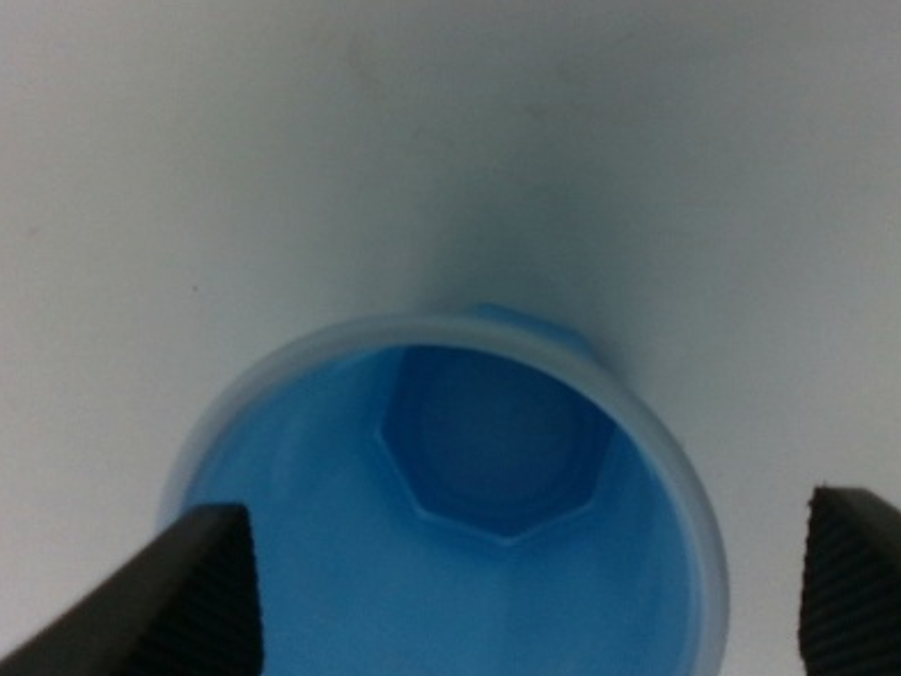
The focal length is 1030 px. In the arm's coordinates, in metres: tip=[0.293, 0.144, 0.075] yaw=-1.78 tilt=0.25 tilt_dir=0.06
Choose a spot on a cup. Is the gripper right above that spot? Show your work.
Cup: at (445, 537)
Spot straight below the gripper: (550, 468)
Gap right in the picture ≈ -0.019 m
Gap up in the picture ≈ -0.013 m
Picture right, in the arm's axes = (cos(yaw), sin(yaw)) = (cos(-1.78), sin(-1.78)) = (-0.208, -0.978)
Picture up, in the arm's axes = (-sin(yaw), cos(yaw)) = (0.978, -0.208)
Move = gap right × picture right + gap up × picture up = -0.019 × (-0.208, -0.978) + (-0.013) × (0.978, -0.208) = (-0.009, 0.021) m
Goal = tip + move = (0.293, 0.144) + (-0.009, 0.021) = (0.284, 0.165) m
Distance to move = √((-0.009)² + 0.021²) = 0.023 m
Lined up (within 0.02 m)? 0.023 ≥ 0.02, so no
